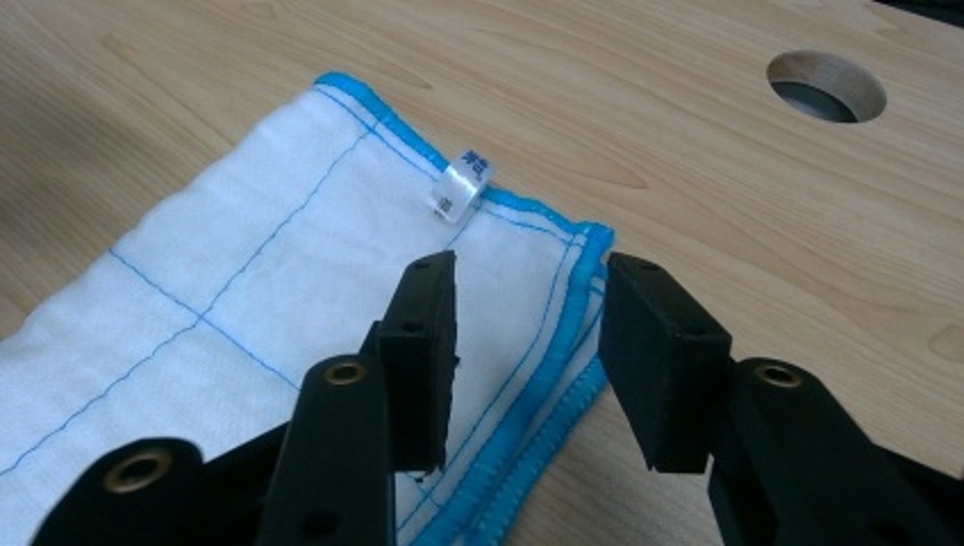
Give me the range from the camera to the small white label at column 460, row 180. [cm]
Around 15.5 cm
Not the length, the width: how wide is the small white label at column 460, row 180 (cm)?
Around 1.3 cm
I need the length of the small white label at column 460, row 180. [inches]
Around 0.9 in
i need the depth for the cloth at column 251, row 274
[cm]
Around 14.7 cm
